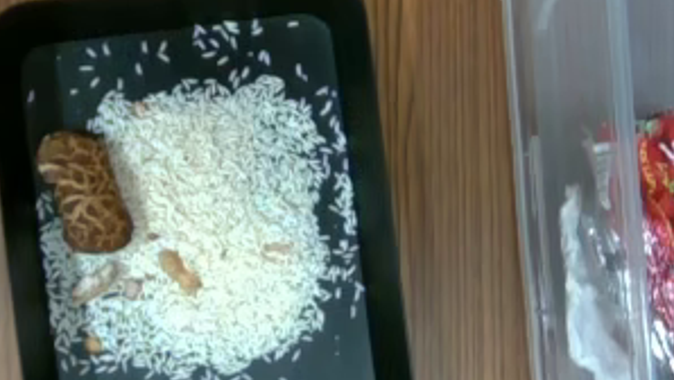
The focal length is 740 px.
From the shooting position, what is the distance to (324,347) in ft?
1.29

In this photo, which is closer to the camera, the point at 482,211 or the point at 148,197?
the point at 148,197

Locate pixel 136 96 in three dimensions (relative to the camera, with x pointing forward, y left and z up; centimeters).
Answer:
(37.9, 10.6, 5.0)

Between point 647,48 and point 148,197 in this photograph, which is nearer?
point 148,197

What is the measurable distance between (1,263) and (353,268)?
0.19 metres

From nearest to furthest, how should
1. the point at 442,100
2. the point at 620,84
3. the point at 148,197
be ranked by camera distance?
the point at 620,84, the point at 148,197, the point at 442,100

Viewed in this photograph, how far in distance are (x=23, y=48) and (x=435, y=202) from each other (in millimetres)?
235

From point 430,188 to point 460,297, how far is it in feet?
0.20

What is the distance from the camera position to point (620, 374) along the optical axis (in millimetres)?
396

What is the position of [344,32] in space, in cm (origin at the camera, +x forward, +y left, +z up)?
(40.5, -0.3, 8.4)

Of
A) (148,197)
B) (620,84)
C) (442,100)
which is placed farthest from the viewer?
(442,100)

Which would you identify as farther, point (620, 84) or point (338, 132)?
point (338, 132)

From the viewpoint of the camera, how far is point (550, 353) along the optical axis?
0.42 meters

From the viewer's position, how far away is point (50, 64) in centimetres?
37.1

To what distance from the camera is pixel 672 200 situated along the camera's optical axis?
0.39 metres

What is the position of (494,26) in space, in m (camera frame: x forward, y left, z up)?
(0.426, -0.084, 0.090)

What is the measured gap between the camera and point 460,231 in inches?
16.39

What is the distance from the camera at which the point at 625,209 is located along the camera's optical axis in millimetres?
326

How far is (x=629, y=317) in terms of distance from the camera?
329 mm

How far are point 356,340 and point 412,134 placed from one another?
116mm

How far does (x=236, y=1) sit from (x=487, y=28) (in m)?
0.14

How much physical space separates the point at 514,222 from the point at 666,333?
91 mm

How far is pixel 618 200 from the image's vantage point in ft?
1.13
